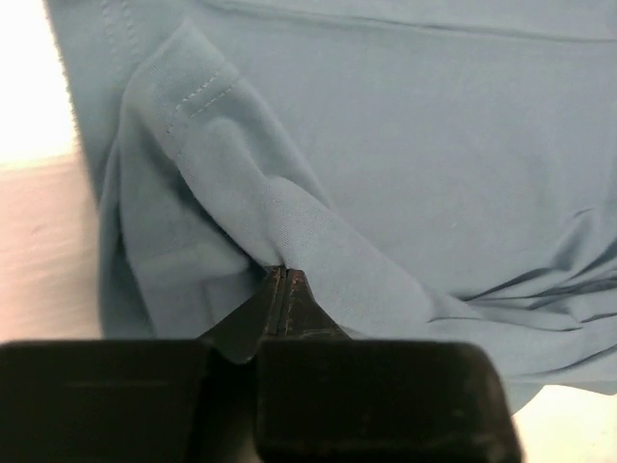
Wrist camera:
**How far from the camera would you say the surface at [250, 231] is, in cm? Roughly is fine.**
15 cm.

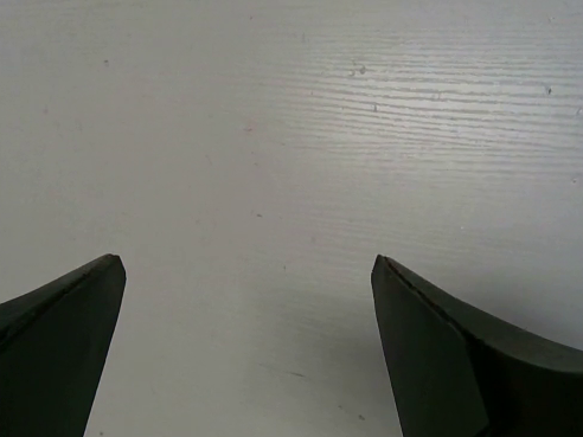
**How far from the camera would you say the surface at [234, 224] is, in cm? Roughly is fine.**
29 cm.

